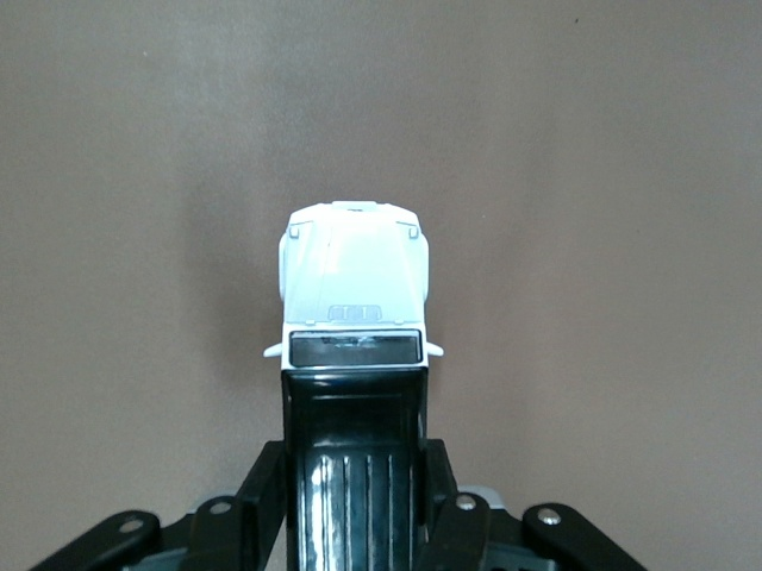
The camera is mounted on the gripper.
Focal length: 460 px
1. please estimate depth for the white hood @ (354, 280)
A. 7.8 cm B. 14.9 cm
B.
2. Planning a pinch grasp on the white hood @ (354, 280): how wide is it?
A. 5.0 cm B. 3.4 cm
A.
